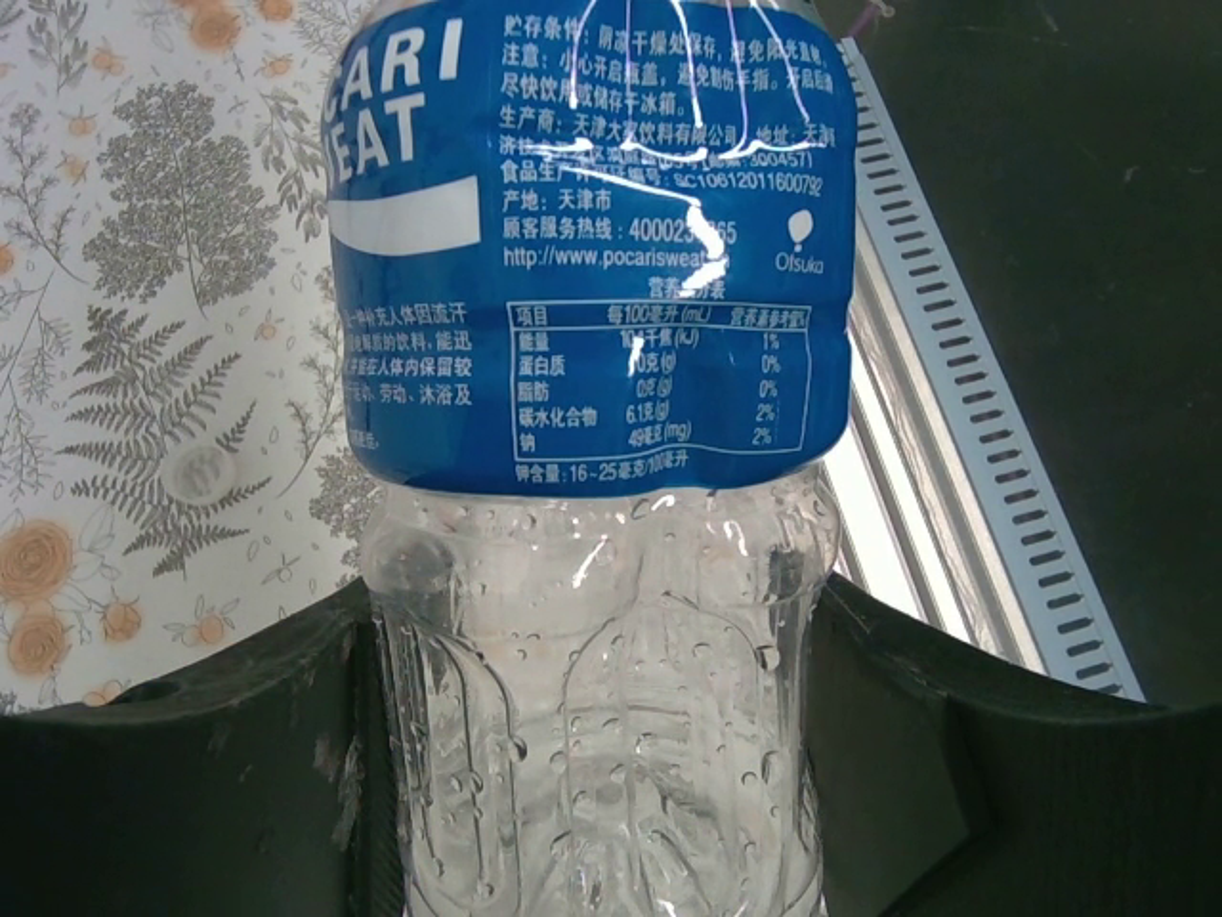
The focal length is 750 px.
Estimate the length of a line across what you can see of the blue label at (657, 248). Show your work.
Actual size ≈ 5.5 cm
Edges: (333, 248), (852, 248)
Apparent size = 852 − 333 = 519 px
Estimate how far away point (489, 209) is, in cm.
6.6
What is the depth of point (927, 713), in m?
0.071
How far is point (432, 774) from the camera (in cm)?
8.9
